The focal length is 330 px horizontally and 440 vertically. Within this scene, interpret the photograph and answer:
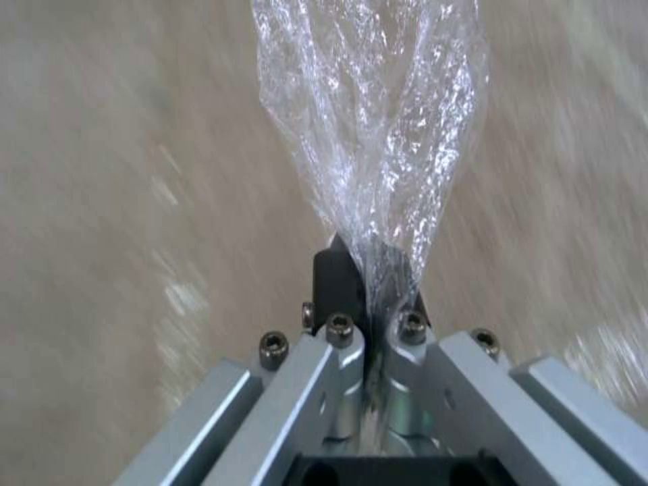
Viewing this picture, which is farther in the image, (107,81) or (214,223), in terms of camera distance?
(107,81)

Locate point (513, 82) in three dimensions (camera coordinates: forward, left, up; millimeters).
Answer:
(423, -243, 157)

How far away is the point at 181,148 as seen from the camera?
17.09 inches

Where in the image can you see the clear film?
(372,122)

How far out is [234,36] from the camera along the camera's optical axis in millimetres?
512

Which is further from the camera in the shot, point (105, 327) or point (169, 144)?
point (169, 144)

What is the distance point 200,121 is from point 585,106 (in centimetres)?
48.9

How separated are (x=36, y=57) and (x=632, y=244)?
0.84m

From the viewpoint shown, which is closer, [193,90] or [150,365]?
[150,365]

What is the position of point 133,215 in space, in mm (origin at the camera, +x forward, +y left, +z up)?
(401, 233, 27)

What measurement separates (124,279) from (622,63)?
636 millimetres

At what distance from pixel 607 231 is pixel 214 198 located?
426mm

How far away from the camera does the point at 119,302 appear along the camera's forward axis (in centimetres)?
35.8

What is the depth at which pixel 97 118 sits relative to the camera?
47.3 cm

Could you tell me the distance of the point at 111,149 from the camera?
44.7cm

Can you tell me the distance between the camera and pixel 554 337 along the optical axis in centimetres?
30.2

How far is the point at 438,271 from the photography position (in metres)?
0.34

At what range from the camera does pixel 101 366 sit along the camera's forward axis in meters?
0.33
